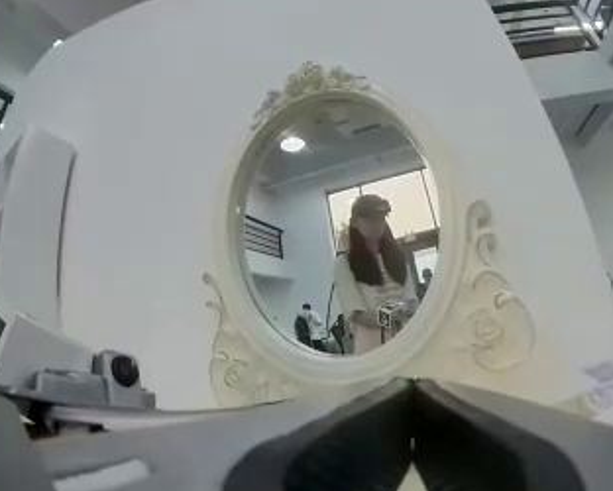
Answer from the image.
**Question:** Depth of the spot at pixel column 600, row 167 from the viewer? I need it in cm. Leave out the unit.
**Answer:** 234

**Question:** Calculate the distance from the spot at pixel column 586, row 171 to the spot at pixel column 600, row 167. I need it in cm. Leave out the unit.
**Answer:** 22

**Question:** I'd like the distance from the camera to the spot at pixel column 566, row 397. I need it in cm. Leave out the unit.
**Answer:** 26

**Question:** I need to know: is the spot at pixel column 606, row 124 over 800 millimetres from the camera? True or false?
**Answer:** true

